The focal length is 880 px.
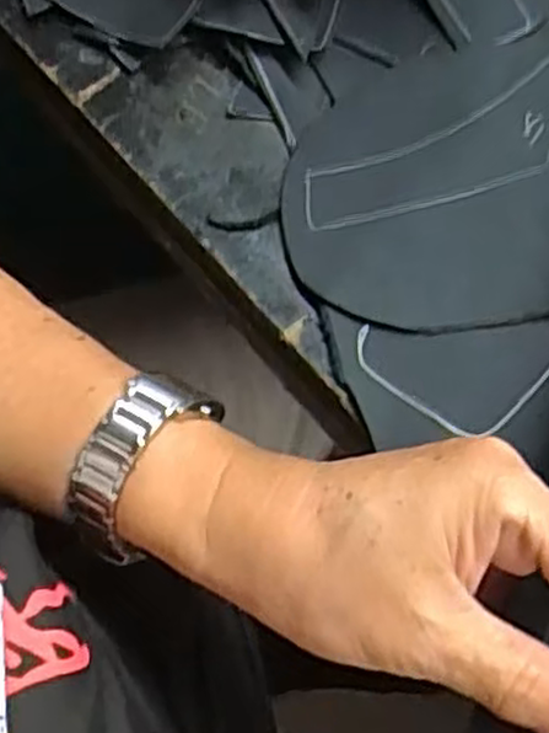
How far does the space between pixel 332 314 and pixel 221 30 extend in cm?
13.0

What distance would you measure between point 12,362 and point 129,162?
10.3cm

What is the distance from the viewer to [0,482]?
11.15 inches

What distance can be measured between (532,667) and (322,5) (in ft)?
0.809

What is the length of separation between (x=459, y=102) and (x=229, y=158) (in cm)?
9.6

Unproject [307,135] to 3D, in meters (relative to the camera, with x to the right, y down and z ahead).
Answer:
(0.013, -0.092, 0.342)

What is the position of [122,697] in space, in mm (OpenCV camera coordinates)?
(-42, 91, 270)

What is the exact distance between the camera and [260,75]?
348 mm

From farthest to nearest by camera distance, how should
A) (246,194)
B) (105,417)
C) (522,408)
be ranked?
(246,194) > (522,408) > (105,417)

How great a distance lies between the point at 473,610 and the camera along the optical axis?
9.54 inches

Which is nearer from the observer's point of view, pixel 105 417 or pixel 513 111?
pixel 105 417

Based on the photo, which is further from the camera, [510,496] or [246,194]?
[246,194]

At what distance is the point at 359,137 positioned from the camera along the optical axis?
33.8 cm

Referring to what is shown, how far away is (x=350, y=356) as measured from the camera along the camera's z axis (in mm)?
318

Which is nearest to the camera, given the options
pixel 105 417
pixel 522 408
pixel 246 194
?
pixel 105 417

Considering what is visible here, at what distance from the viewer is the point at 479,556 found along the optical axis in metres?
0.241

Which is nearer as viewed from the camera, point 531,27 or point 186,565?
point 186,565

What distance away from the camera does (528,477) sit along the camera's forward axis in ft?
0.798

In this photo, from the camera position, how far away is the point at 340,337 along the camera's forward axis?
32.0cm

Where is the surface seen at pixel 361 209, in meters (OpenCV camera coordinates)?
(0.033, -0.060, 0.332)

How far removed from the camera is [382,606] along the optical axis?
0.778ft

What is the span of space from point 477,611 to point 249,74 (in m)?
0.224

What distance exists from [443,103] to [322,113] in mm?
49
